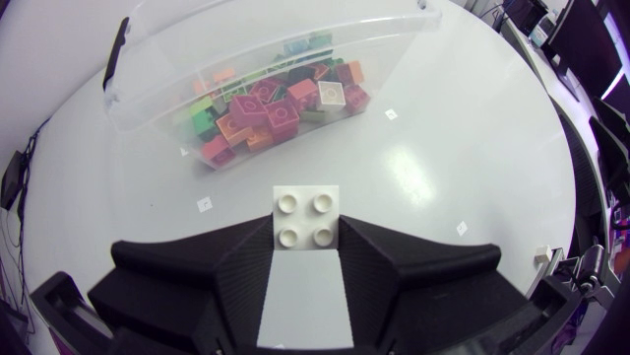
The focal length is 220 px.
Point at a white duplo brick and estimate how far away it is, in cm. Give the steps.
Position in the image: (306, 217)
Opposite edges: (306, 185), (306, 249)
Span in pixels = 249 - 185 = 64 px
Actual span ≈ 3.2 cm
Distance = focal length × actual span / span in pixels = 220 × 3.2 / 64 = 11.0 cm
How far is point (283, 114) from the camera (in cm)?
21.1
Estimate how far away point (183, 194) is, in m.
0.253
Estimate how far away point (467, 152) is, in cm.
28.8
